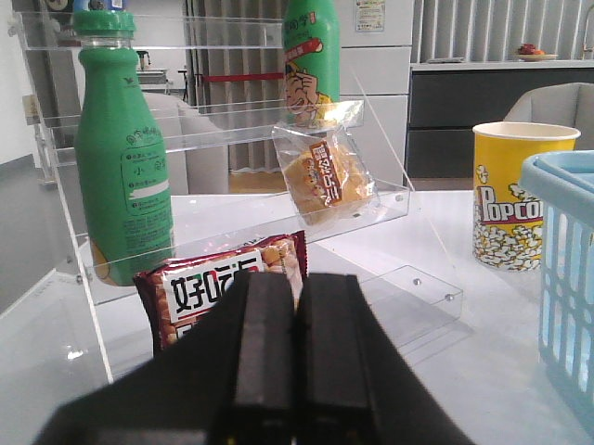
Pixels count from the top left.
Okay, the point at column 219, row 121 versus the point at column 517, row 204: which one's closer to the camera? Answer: the point at column 219, row 121
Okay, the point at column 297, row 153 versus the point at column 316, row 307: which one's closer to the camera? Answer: the point at column 316, row 307
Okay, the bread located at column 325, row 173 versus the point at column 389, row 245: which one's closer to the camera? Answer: the bread located at column 325, row 173
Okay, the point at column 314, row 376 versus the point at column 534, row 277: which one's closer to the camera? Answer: the point at column 314, row 376
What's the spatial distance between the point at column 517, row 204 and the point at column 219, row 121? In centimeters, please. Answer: 37.0 centimetres
